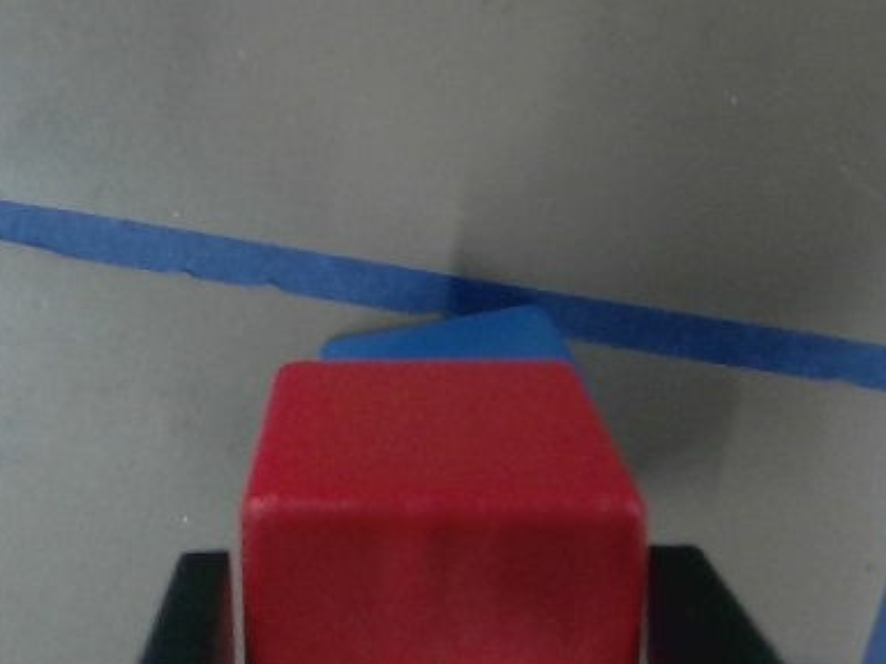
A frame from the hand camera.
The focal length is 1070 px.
- I need the distance between the fingertips and the red block at x=441, y=522.
- ~3.2 centimeters
